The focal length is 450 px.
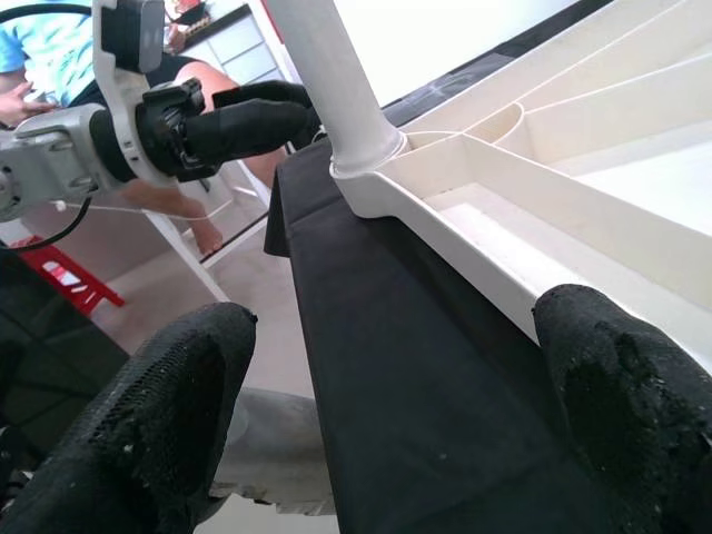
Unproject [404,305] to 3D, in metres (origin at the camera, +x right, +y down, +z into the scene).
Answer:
(0.025, 0.023, 0.242)

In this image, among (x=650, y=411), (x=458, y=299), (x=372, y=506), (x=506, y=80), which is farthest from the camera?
(x=506, y=80)

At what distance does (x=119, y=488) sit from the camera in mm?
58

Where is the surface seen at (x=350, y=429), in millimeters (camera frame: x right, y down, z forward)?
(-3, 71, 191)

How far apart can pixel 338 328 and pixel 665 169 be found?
0.614 feet

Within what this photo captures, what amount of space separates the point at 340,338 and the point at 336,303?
3.2 centimetres

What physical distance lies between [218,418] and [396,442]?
113 millimetres

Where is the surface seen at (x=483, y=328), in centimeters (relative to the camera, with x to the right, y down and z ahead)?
(5.8, 3.0, 20.7)

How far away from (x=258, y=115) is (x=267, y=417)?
290mm

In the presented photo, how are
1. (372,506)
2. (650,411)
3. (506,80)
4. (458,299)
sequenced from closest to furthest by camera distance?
(650,411) < (372,506) < (458,299) < (506,80)

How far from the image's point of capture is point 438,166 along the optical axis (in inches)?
11.75

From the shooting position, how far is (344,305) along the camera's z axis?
263mm

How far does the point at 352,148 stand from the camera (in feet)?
1.08

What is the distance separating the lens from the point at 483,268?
191mm

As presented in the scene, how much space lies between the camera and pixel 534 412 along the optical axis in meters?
0.16

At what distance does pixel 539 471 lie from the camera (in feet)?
0.48

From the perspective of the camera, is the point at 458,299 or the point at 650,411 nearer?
the point at 650,411

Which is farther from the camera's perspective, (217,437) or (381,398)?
(381,398)

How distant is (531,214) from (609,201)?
0.06 m

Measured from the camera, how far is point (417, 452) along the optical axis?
170mm

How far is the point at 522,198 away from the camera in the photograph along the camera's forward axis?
24.7cm

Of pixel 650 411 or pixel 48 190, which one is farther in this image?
pixel 48 190

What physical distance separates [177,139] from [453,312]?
19.8 cm
